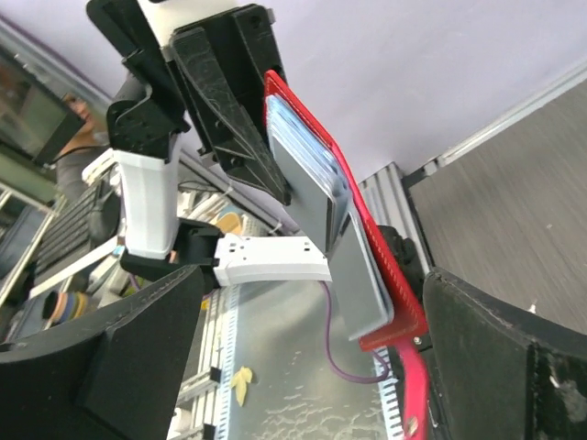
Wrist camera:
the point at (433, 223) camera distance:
66.4 cm
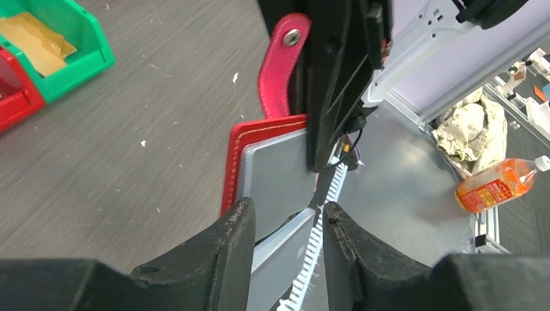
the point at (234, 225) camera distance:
10.9 cm
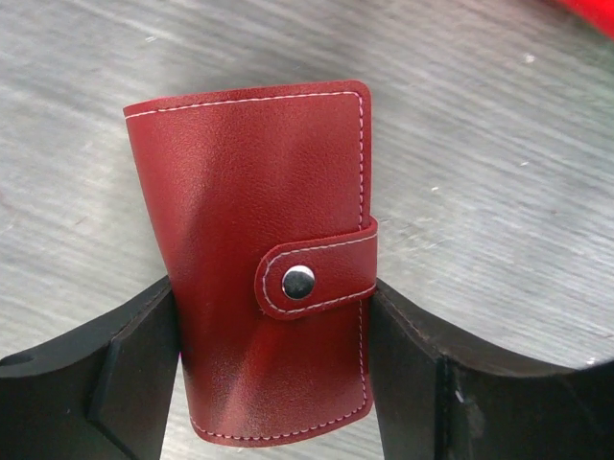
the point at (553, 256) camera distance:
16.3 cm
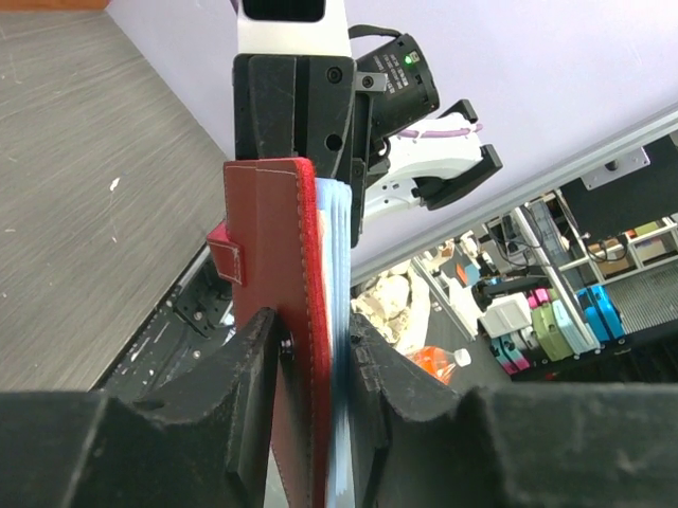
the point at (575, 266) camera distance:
474.8 cm
